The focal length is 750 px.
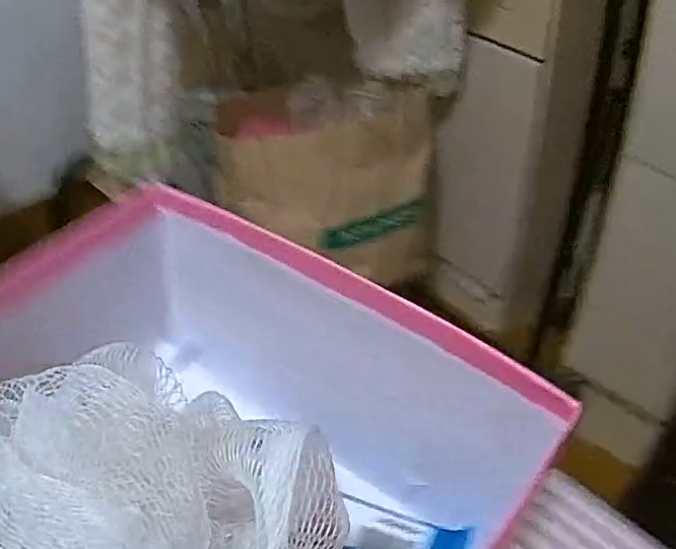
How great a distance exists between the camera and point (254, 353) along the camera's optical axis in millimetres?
348

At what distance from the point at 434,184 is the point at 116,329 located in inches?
41.54

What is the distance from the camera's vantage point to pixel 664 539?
0.859m

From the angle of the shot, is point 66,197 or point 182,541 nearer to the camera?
point 182,541

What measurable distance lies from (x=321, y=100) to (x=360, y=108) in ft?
0.227

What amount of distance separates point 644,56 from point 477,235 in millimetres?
517

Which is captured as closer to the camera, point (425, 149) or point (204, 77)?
point (425, 149)

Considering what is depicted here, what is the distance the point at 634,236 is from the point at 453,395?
0.806 meters

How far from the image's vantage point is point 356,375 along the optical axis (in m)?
0.309

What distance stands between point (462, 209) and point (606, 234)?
34.2 cm

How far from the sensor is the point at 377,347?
293 mm

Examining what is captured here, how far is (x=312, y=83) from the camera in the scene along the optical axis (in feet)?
3.724

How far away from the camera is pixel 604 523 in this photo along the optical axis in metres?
0.339

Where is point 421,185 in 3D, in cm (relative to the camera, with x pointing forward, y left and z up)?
(117.2, -13.2, 14.0)

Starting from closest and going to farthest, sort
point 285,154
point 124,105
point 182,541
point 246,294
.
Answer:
point 182,541 < point 246,294 < point 124,105 < point 285,154

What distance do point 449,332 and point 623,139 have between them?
0.790 metres

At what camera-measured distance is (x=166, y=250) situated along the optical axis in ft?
1.148

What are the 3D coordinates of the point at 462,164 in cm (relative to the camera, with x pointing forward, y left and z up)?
(128.3, -21.6, 19.0)

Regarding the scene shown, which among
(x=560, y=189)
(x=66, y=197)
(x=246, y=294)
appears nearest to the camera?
(x=246, y=294)

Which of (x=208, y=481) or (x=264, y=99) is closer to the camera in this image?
(x=208, y=481)

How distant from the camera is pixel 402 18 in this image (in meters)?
1.093

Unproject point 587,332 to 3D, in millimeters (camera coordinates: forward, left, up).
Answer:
(1114, -383, -74)

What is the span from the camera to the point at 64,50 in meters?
1.398
